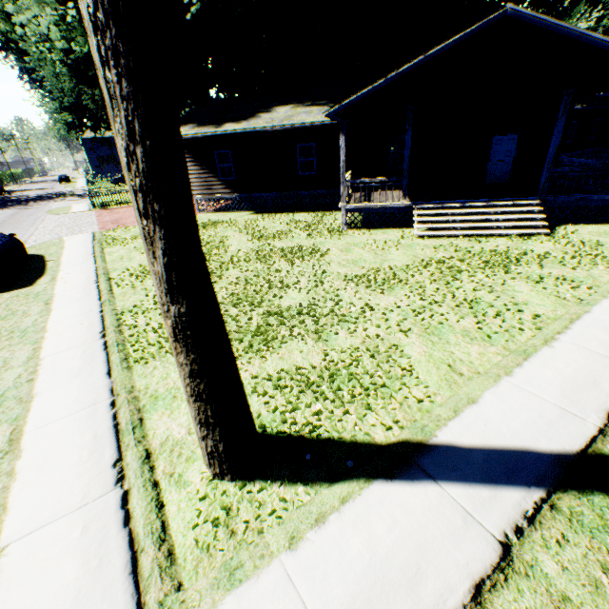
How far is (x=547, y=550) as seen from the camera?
110 inches

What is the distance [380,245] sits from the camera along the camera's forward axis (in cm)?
1142

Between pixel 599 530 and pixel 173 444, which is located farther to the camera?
pixel 173 444

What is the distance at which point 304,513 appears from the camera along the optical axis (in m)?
3.23

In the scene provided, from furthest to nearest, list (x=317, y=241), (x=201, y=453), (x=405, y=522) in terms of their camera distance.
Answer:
(x=317, y=241) > (x=201, y=453) > (x=405, y=522)

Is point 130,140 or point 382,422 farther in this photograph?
point 382,422

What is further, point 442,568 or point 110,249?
point 110,249

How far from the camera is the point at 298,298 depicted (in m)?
7.95

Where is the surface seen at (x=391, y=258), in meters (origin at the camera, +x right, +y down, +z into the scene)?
(2.88, -1.52, 10.05)

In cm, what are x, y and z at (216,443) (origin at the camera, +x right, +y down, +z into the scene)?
(-99, 156, 342)

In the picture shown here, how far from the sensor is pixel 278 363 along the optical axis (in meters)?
5.62

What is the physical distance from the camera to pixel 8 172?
256 feet

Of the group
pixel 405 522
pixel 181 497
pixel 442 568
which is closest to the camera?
pixel 442 568

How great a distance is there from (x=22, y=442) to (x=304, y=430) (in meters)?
4.00

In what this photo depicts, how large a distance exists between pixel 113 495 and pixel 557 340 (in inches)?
284

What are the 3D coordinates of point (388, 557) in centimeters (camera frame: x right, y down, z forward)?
(78, 235, 283)

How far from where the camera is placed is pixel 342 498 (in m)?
3.32

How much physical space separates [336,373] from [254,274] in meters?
5.16

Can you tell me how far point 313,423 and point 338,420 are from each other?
0.36 m

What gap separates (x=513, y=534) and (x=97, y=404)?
5.70 m

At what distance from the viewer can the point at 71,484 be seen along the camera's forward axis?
3.70 meters

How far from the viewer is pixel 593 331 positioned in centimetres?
562

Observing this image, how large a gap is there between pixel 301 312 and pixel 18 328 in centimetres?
687
